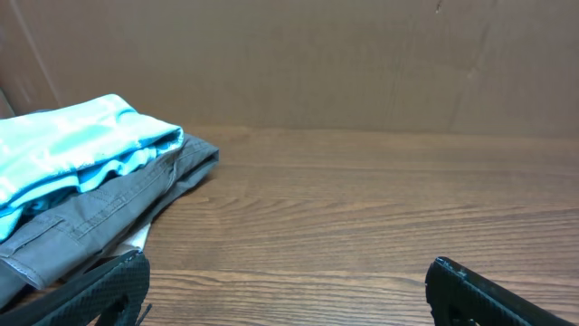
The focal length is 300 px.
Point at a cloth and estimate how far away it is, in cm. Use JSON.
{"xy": [81, 229], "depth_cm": 25.5}
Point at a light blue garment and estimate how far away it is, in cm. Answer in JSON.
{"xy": [75, 143], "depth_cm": 31.6}
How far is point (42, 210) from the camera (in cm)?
26.8
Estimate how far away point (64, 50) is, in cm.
52.9
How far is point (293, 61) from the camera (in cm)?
54.3
